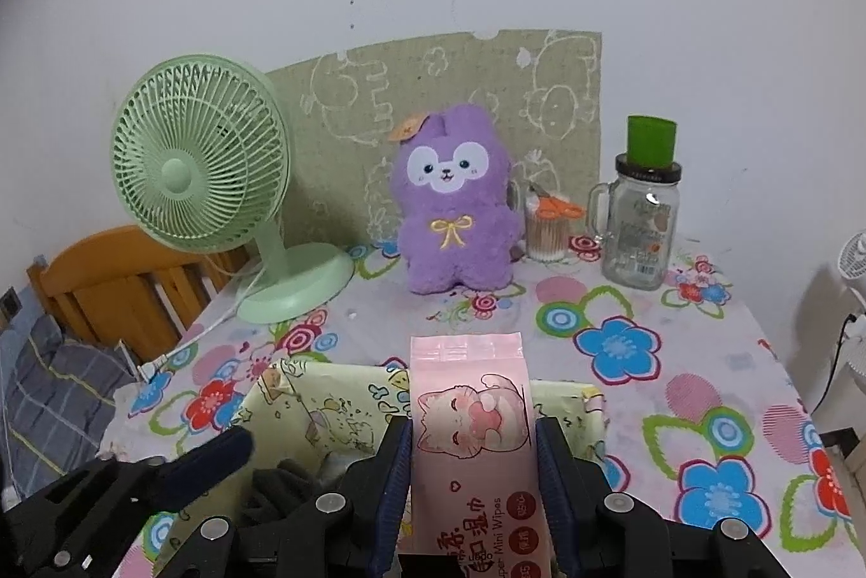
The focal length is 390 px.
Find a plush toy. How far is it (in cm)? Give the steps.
Position in the image: (450, 176)
Opposite edges: (401, 208), (505, 193)
Size in the image = √((505 − 401)² + (208 − 193)²) = 105 px
Real size ≈ 11.6 cm
Depth = focal length × real size ÷ size in the image = 390 × 11.6 ÷ 105 = 43.1 cm
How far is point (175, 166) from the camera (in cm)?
25.3
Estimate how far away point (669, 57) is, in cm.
35.5
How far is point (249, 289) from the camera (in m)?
0.429
